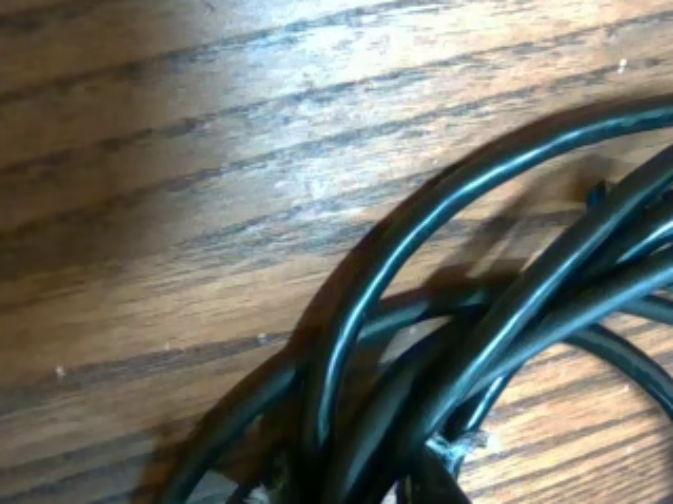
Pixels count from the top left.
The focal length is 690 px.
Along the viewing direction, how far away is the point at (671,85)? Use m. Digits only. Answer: 0.099
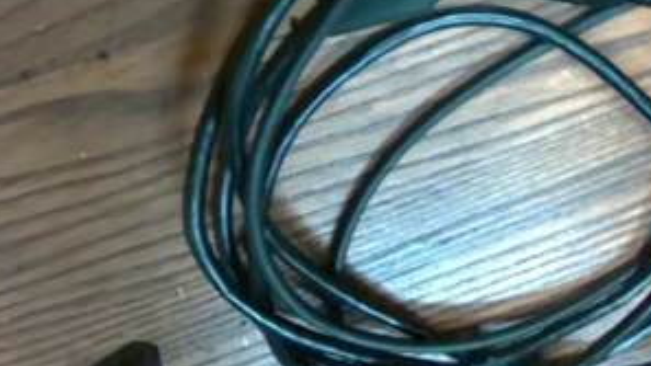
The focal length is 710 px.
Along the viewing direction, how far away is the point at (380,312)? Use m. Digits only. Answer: 0.198
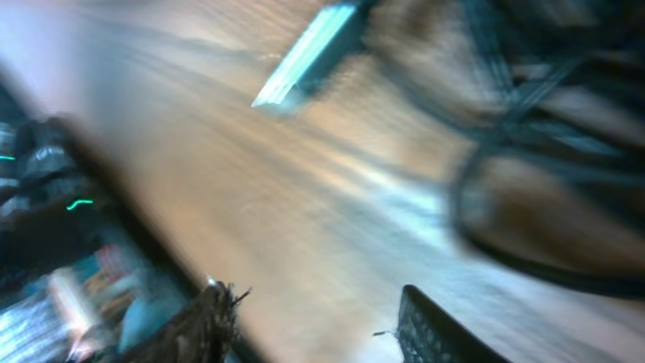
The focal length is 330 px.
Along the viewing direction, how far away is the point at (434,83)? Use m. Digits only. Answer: 0.091
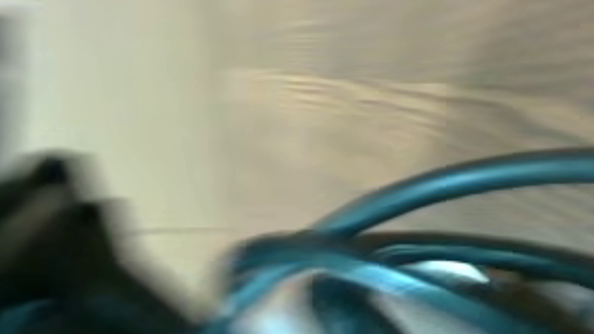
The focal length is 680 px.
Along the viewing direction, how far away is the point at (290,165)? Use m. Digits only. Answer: 0.605
